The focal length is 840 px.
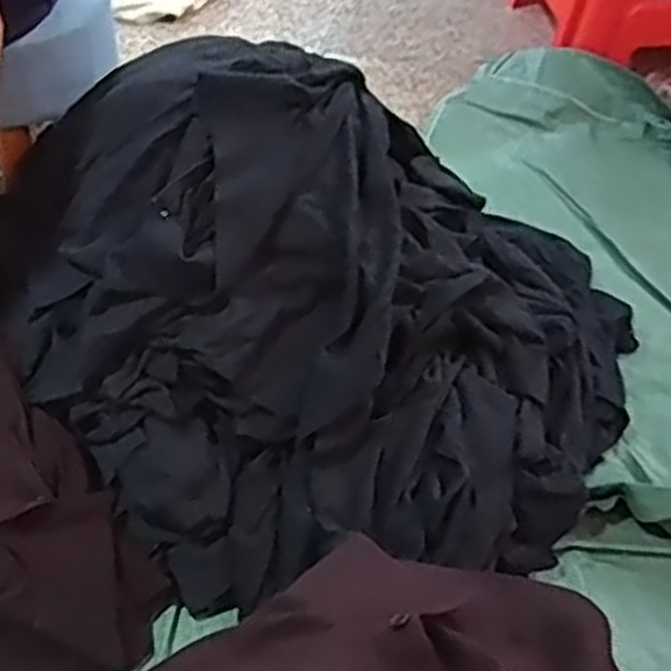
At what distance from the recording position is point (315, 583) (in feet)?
1.693

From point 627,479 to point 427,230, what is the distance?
0.380 meters

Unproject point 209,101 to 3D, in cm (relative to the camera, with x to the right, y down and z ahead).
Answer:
(-13.6, -25.1, 89.3)

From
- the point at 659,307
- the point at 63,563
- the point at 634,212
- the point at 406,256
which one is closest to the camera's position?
the point at 63,563

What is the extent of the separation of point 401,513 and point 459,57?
107.5 cm

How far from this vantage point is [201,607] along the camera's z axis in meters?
0.926

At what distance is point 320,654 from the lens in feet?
1.506

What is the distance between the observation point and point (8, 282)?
38.84 inches

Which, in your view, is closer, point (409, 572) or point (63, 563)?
point (409, 572)

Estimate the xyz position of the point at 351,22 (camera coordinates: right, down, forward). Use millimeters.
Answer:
(29, -643, 1733)

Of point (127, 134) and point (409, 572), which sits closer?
point (409, 572)

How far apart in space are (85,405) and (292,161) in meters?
0.339

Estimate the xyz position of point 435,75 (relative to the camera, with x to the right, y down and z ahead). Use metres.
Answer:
(0.185, -0.495, 1.616)

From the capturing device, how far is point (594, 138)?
1498 mm

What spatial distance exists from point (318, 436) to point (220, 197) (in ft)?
0.894

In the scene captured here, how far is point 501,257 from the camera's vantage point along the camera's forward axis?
1.146 metres

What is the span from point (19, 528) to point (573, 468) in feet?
2.007

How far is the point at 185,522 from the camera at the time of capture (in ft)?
2.889

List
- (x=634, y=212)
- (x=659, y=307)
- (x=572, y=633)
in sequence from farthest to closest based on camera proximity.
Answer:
1. (x=634, y=212)
2. (x=659, y=307)
3. (x=572, y=633)

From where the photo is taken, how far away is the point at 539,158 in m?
1.428

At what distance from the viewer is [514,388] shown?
0.984 metres

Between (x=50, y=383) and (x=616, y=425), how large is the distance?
0.686m

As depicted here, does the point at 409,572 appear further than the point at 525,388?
No
